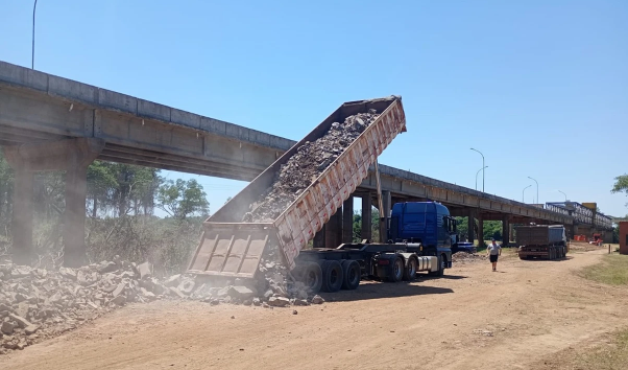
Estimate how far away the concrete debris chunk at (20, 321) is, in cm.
904.7
